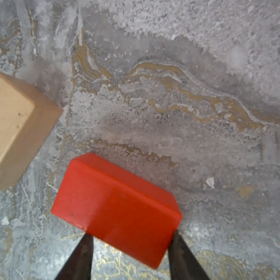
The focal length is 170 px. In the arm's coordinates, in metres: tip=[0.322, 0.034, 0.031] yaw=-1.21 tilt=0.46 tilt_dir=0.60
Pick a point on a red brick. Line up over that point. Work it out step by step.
Red brick: at (114, 203)
Going straight down, the gripper lands at: (133, 240)
Offset right in the image ≈ -0.009 m
Offset up in the image ≈ 0.022 m
Image right, in the arm's axes = (cos(yaw), sin(yaw)) = (cos(-1.21), sin(-1.21)) = (0.353, -0.936)
Image up, in the arm's axes = (-sin(yaw), cos(yaw)) = (0.936, 0.353)
Move = offset right * image right + offset up * image up = -0.009 * (0.353, -0.936) + 0.022 * (0.936, 0.353) = (0.017, 0.016) m
New position = tip + move = (0.322, 0.034) + (0.017, 0.016) = (0.339, 0.050) m
Distance to move = sqrt(0.017^2 + 0.016^2) = 0.023 m
Lined up before moving (within 0.02 m)? 0.023 >= 0.02, so no
